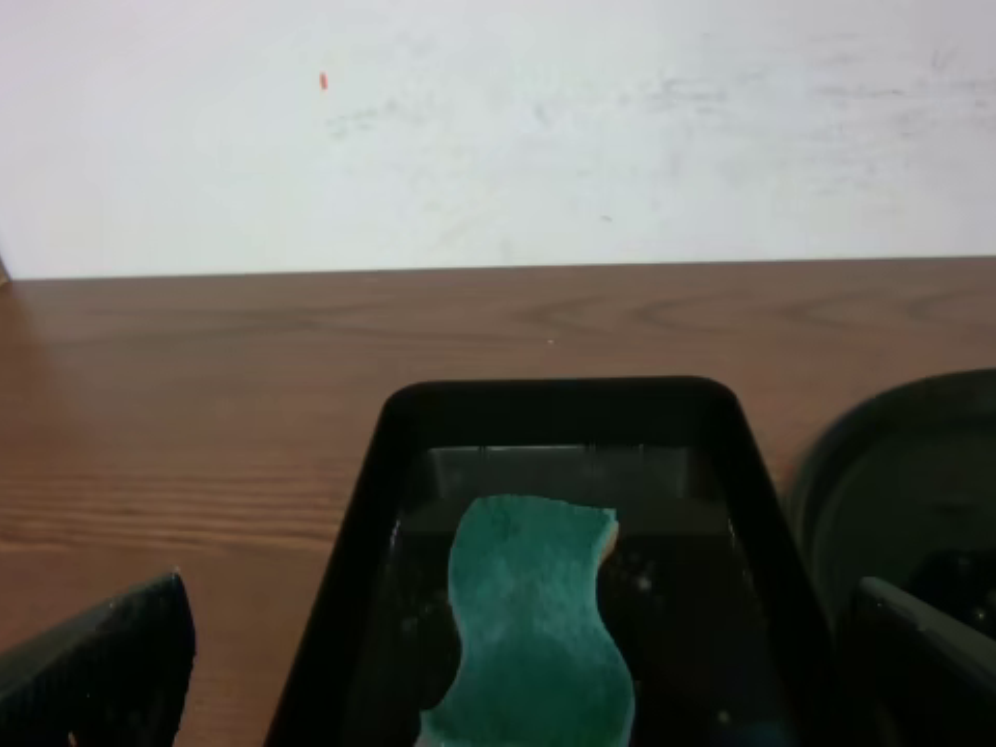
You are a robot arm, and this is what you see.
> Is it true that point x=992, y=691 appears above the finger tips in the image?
No
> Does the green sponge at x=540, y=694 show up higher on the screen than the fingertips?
No
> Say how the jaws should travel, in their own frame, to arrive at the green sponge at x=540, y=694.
0.009 metres to the right; 0.124 metres down; 0.085 metres forward
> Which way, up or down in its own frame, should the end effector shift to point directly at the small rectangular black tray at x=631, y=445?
Down
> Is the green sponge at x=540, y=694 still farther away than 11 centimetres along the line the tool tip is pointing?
No
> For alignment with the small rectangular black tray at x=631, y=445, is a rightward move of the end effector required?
Yes
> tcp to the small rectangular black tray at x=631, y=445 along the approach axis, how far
0.252 metres
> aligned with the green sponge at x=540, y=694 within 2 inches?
No
